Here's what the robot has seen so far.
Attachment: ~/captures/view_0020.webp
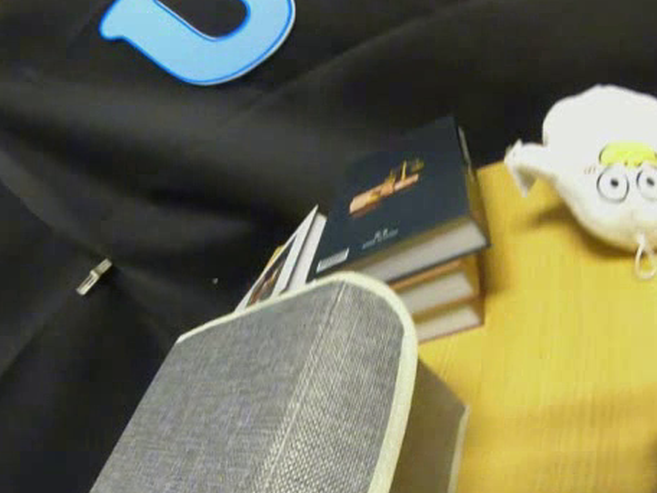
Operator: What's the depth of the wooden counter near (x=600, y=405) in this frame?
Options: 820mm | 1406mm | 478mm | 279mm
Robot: 279mm
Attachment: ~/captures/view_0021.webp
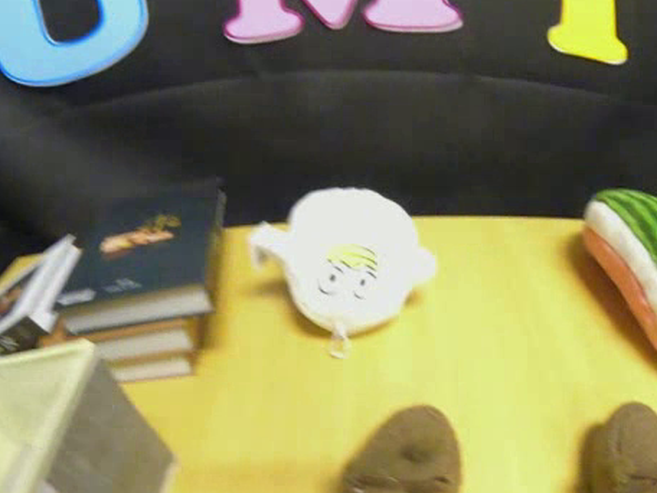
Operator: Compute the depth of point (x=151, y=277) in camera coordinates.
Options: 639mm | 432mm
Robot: 432mm
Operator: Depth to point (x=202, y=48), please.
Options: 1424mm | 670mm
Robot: 670mm
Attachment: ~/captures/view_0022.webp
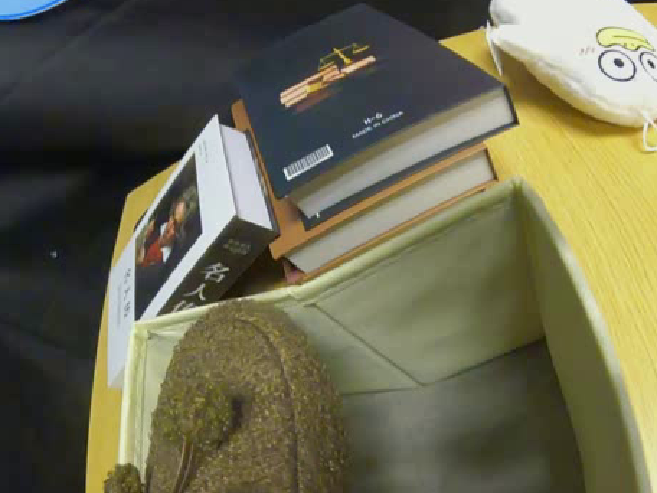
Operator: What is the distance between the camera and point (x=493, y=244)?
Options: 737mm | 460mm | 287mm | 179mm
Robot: 179mm
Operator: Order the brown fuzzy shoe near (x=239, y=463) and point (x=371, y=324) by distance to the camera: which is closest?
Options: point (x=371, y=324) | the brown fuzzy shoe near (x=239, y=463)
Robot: the brown fuzzy shoe near (x=239, y=463)
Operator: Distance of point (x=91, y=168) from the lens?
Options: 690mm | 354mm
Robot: 690mm
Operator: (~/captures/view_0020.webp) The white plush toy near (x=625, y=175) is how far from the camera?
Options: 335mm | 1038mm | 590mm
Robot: 335mm
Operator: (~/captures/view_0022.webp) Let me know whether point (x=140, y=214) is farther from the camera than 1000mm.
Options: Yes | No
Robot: No
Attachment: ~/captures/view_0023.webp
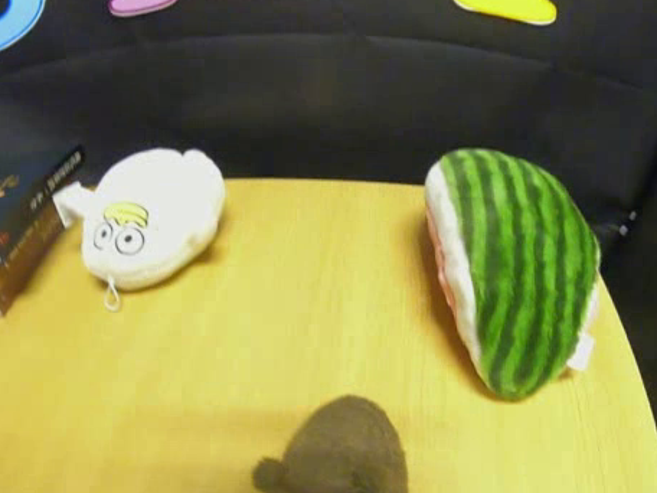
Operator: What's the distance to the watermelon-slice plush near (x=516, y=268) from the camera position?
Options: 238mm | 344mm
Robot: 344mm
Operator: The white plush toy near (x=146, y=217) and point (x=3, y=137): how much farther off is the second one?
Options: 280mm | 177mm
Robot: 280mm
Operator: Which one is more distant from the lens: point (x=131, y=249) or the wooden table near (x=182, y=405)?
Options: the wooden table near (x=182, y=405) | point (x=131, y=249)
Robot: point (x=131, y=249)
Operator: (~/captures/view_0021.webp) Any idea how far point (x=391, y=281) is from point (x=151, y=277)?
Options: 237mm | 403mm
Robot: 237mm
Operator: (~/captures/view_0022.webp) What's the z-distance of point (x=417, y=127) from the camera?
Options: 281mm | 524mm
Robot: 281mm
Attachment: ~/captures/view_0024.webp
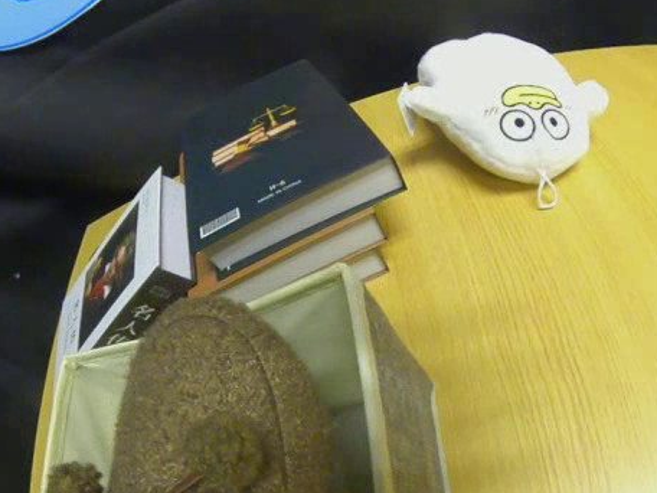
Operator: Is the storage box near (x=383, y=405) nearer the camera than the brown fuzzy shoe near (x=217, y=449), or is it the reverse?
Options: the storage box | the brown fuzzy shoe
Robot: the brown fuzzy shoe
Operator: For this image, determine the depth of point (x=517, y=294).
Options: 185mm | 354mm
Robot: 354mm
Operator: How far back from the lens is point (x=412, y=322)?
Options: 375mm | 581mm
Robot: 375mm
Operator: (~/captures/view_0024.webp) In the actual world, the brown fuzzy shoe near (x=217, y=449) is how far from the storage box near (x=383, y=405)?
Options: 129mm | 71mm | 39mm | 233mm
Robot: 71mm
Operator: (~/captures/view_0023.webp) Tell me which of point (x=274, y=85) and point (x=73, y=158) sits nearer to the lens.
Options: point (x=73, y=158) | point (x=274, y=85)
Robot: point (x=73, y=158)
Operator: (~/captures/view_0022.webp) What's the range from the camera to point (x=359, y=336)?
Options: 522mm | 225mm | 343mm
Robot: 225mm
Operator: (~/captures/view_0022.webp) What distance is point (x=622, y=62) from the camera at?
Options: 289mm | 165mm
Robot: 289mm
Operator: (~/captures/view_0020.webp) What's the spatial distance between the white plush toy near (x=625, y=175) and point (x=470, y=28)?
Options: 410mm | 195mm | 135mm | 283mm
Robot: 410mm
